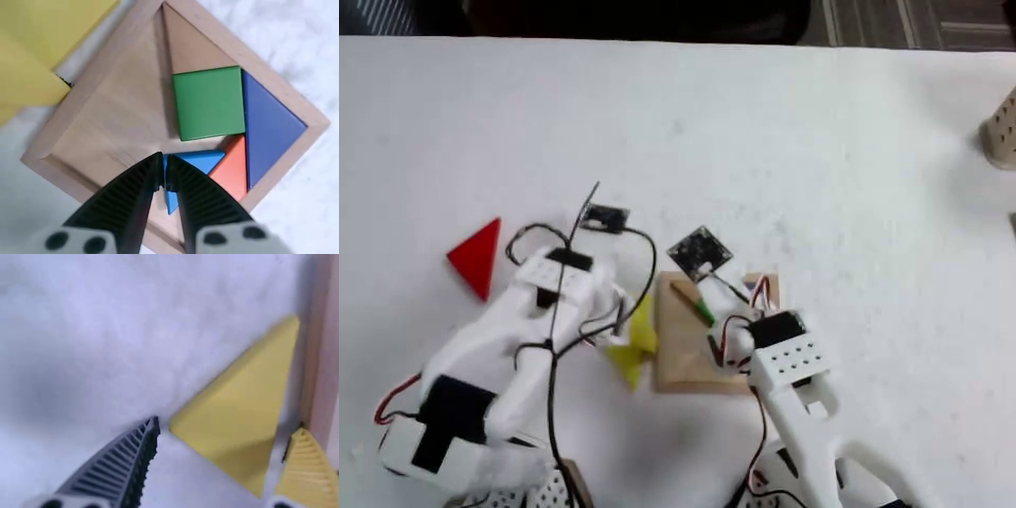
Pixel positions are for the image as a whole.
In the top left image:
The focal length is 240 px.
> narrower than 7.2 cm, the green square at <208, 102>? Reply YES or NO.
YES.
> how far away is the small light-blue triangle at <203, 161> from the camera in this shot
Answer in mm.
129 mm.
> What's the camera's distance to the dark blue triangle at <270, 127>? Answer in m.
0.127 m.
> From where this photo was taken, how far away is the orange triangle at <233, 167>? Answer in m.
0.130 m.
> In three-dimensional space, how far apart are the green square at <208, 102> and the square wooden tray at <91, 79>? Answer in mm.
62 mm.
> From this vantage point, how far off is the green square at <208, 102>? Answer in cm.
12.3 cm.
